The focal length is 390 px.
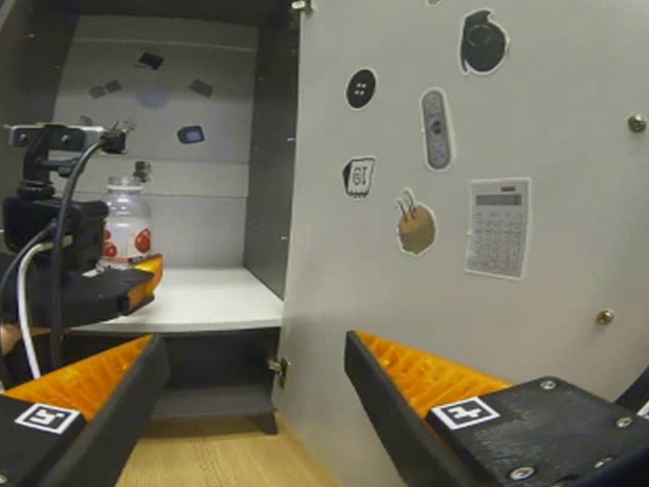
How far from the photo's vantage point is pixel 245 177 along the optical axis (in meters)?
0.276

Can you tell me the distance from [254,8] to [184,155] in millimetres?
128

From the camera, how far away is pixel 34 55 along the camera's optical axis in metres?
0.141

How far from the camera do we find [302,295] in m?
0.172

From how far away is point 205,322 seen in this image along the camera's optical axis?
174mm

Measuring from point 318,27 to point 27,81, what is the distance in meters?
0.157

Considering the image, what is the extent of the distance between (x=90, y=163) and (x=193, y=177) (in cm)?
7.5

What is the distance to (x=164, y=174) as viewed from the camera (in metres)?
0.251

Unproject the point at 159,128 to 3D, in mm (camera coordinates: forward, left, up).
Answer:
(242, 113, 93)

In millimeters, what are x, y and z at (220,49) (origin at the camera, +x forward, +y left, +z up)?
(246, 71, 164)

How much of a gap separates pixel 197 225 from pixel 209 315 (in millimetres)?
108

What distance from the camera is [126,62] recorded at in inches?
8.62

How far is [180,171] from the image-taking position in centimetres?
25.5

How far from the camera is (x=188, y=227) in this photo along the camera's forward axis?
267 millimetres

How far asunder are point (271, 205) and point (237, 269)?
0.226 feet

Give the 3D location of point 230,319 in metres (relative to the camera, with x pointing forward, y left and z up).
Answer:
(0.180, 0.044, -0.042)

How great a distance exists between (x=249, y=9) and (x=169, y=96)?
0.091m

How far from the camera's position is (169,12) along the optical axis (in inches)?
8.24
